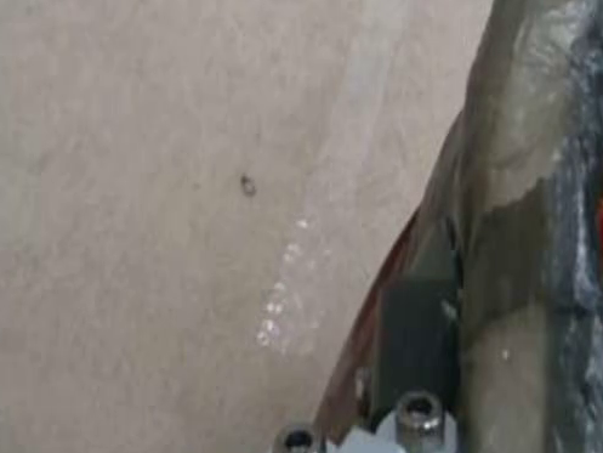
the surface at (x=460, y=26) → the surface at (x=396, y=185) length - 216 mm
the surface at (x=198, y=196) depth from viewpoint - 607 mm
the surface at (x=269, y=18) compared to the surface at (x=408, y=174), nearer - the surface at (x=408, y=174)
